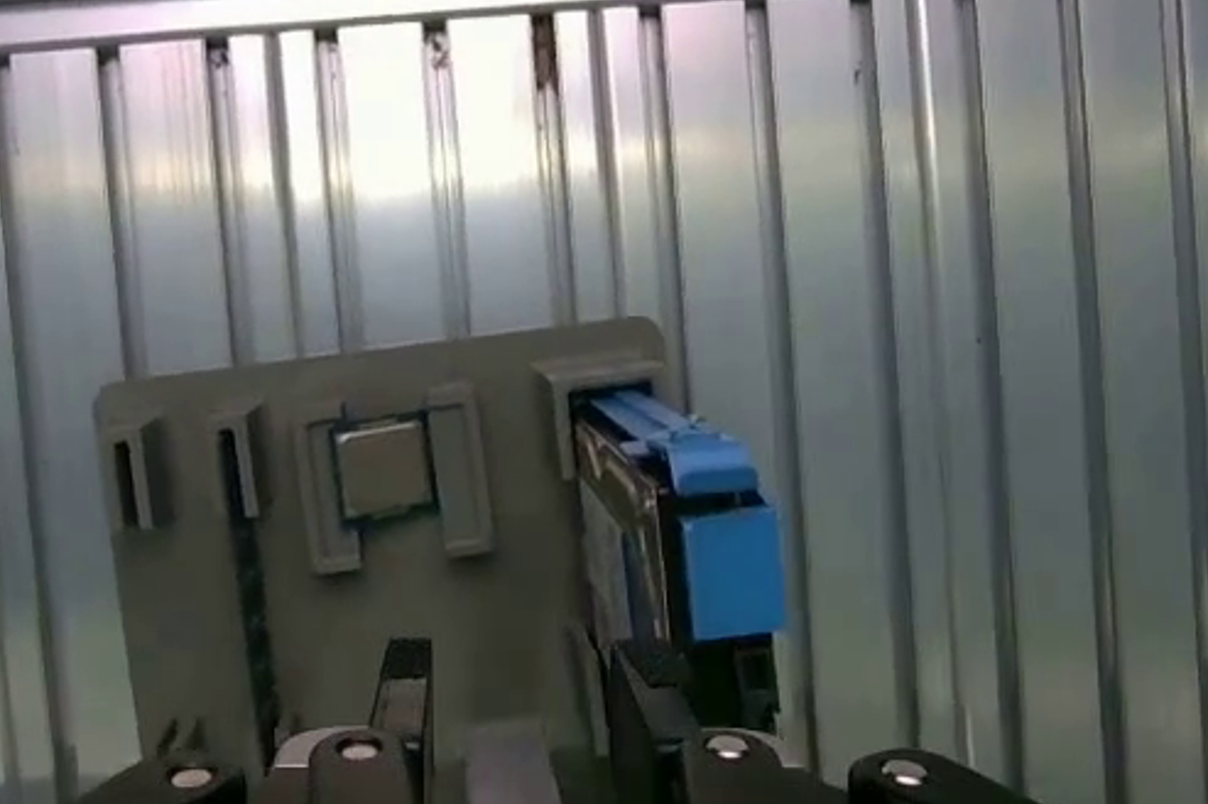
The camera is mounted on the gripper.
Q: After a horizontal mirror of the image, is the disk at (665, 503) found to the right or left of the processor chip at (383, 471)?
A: left
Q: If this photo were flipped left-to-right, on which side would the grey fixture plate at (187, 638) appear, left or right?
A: right
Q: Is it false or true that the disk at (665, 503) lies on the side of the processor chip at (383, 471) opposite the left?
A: true
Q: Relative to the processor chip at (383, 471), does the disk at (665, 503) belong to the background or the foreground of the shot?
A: the foreground
